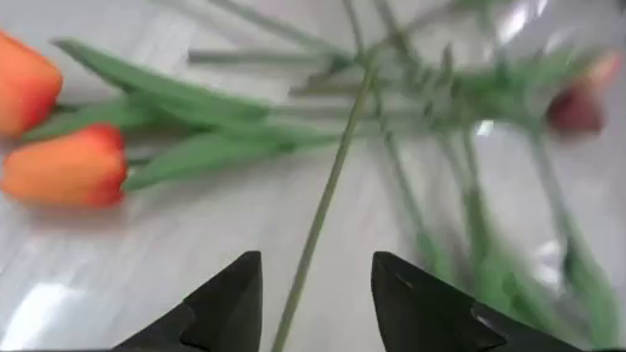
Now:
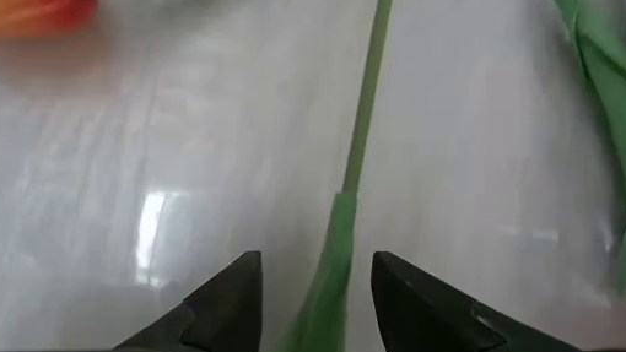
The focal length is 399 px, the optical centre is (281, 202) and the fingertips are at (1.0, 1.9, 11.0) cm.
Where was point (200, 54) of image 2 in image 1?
[182, 225]
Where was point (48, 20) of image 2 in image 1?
[95, 200]
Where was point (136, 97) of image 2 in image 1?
[132, 250]
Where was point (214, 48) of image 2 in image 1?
[192, 223]
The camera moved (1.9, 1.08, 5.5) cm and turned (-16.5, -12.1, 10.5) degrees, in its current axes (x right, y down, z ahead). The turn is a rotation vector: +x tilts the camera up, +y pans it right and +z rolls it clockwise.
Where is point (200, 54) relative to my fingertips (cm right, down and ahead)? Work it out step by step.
Match in image 1: (182, 225)
Lens distortion: small
Without the rotation = (182, 225) rotated by (16.5, 12.1, -10.5) degrees = (262, 120)
Disparity in y = 120 - 54 = 66 px
Pixels from centre = 120 - 202 = -82 px
Depth = (focal length · move down - pixels from centre · move ahead) / disparity = (399 · 1.08 - (-82) · 5.5) / 66 = (430.92 - (-451)) / 66 = 881.92 / 66 = 13.4 cm
Right of the camera = (x - centre x) · depth / focal length = (200 - 281) · 13.4 / 399 = -2.7 cm
Down from the camera = (y - centre y) · depth / focal length = (54 - 202) · 13.4 / 399 = -5.0 cm
From the fingertips = (right, down, depth) - fingertips = (-2.7, -5.0, 13.4) - (1.0, 1.9, 11.0) = (-3.7, -6.9, 2.4) cm
Would closing now pinch that exact spot? no
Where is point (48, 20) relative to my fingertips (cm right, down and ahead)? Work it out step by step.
Match in image 1: (95, 200)
Lens distortion: small
Without the rotation = (95, 200) rotated by (16.5, 12.1, -10.5) degrees = (178, 112)
Disparity in x = 178 - 48 = 130 px
Pixels from centre = 178 - 281 = -103 px
Depth = (focal length · move right - pixels from centre · move ahead) / disparity = (399 · 1.9 - (-103) · 5.5) / 130 = (758.1 - (-566.5)) / 130 = 1324.6 / 130 = 10.2 cm
Right of the camera = (x - centre x) · depth / focal length = (48 - 281) · 10.2 / 399 = -6.0 cm
Down from the camera = (y - centre y) · depth / focal length = (20 - 202) · 10.2 / 399 = -4.7 cm
From the fingertips = (right, down, depth) - fingertips = (-6.0, -4.7, 10.2) - (1.0, 1.9, 11.0) = (-7.0, -6.6, -0.8) cm
Would closing now pinch that exact spot? no
